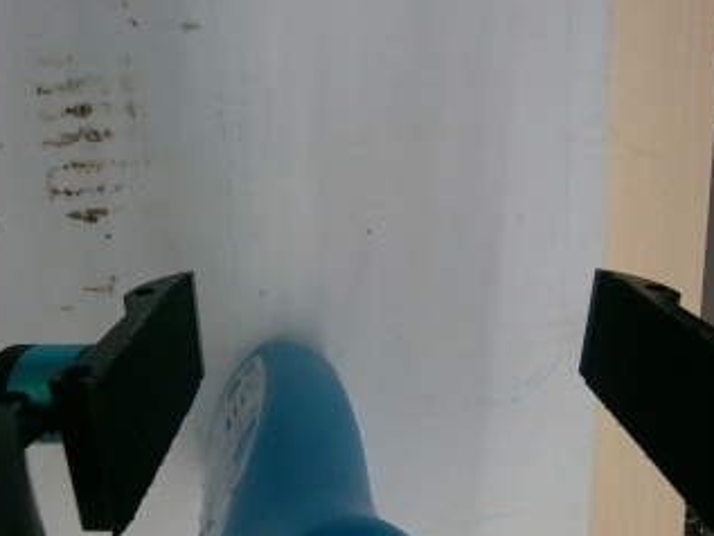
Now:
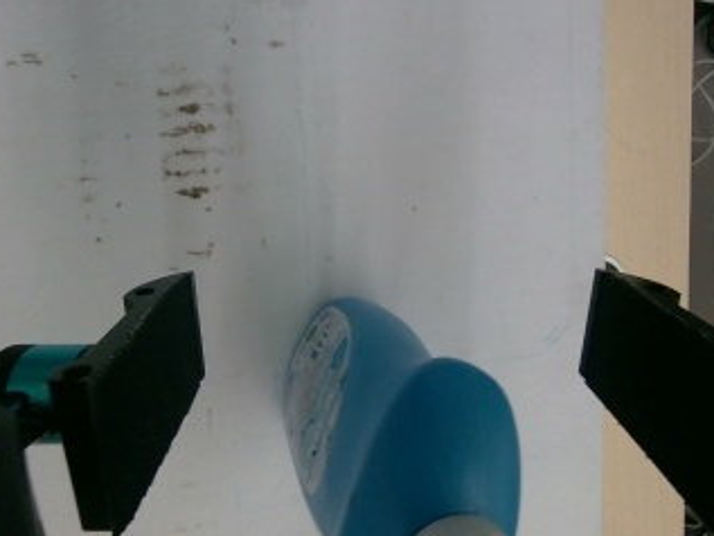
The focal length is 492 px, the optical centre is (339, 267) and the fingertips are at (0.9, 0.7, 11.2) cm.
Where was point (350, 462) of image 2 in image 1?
out of view
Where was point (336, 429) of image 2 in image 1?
out of view
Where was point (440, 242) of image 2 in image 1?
[399, 271]
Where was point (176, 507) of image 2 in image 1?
out of view
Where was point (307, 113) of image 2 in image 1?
[231, 115]
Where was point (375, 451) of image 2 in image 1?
out of view
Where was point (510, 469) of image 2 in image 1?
out of view
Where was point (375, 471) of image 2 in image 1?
out of view
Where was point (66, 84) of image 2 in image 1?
out of view
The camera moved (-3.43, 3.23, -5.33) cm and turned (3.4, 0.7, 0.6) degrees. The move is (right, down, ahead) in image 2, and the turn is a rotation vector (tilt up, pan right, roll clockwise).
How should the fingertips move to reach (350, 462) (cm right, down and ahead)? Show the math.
Match in image 1: out of view, so can't triangulate
Depth by eye ≈ 16.5 cm
Right of the camera = (x - centre x) × depth / focal length = (350 - 339) × 16.5 / 492 = 0.4 cm
Down from the camera = (y - centre y) × depth / focal length = (462 - 267) × 16.5 / 492 = 6.5 cm
Offset = (right, down, depth) - fingertips = (0.4, 6.5, 16.5) - (0.9, 0.7, 11.2) = (-0.5, 5.8, 5.3) cm
Would the fingertips close on that exact spot? no
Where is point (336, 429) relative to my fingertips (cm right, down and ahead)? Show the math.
Match in image 1: out of view, so can't triangulate
Depth by eye ≈ 18.4 cm
Right of the camera = (x - centre x) × depth / focal length = (336 - 339) × 18.4 / 492 = -0.1 cm
Down from the camera = (y - centre y) × depth / focal length = (429 - 267) × 18.4 / 492 = 6.1 cm
Offset = (right, down, depth) - fingertips = (-0.1, 6.1, 18.4) - (0.9, 0.7, 11.2) = (-1.0, 5.4, 7.2) cm
Would the fingertips close on that exact spot? no
